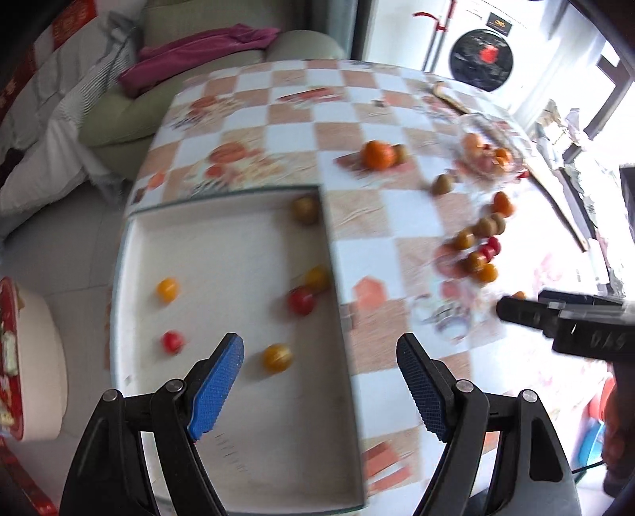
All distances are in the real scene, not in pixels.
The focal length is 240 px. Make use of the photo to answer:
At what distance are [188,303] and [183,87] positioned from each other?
1.475 ft

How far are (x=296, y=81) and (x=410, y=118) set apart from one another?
21.3 centimetres

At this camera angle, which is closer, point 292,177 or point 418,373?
point 418,373

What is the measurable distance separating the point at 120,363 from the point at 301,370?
0.560 feet

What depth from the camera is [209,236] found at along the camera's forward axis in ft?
0.753

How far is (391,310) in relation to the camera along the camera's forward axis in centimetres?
21.8

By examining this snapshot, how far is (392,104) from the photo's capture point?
1.091 ft

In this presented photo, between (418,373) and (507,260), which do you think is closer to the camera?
(418,373)

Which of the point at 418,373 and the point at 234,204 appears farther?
the point at 234,204

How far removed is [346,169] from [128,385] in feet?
1.085

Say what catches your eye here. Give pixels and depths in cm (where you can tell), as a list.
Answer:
- sage-green sofa (119, 115)
- bright orange tangerine (377, 155): 24.9 cm

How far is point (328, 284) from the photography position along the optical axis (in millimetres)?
204

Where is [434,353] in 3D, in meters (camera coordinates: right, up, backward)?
(0.109, -0.078, -0.205)

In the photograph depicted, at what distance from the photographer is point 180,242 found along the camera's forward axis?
22.5cm

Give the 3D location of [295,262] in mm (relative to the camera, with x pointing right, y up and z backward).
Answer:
(-22, 7, -225)

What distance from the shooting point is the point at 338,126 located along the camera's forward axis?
0.299m

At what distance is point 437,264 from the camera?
236 mm

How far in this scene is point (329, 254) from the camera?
8.02 inches
